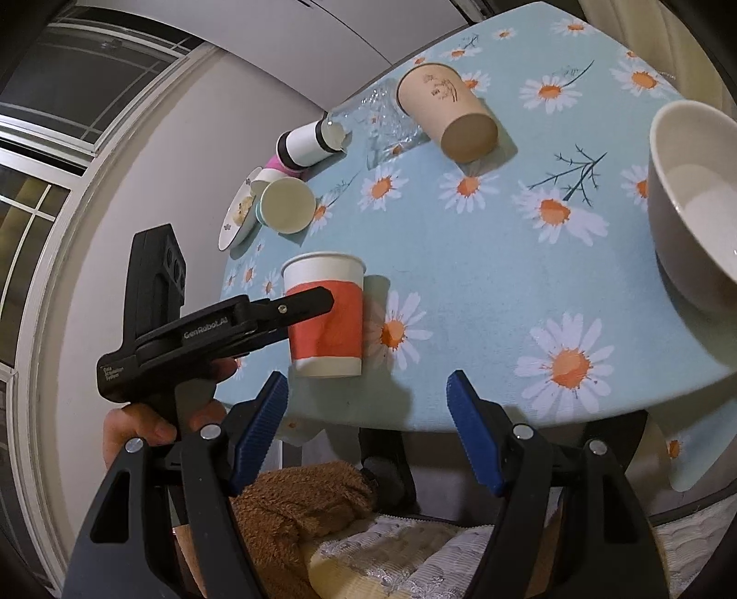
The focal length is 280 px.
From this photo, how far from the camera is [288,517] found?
32.4 cm

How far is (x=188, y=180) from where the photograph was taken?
0.785 metres

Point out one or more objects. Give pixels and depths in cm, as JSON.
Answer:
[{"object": "cup", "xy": [324, 322], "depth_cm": 20.1}]

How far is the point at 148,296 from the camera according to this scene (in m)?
0.137

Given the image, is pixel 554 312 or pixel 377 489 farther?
pixel 377 489

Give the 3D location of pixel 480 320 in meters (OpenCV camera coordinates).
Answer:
(0.074, 0.008, 0.171)

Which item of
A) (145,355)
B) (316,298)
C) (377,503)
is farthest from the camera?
(377,503)

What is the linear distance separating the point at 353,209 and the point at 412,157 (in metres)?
0.087

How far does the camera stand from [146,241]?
147 millimetres

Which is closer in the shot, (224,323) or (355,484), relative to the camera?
(224,323)

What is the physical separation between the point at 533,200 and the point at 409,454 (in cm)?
62.7

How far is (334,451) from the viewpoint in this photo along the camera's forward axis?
30.54 inches

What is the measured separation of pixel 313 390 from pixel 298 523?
0.832 ft

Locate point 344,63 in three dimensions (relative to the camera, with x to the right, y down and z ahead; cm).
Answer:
(-11.0, -129.2, 108.5)

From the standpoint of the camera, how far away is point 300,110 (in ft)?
4.191

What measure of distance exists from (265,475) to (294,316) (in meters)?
0.389

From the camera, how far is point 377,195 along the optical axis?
0.913 ft

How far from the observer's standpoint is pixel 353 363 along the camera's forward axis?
20.8 centimetres
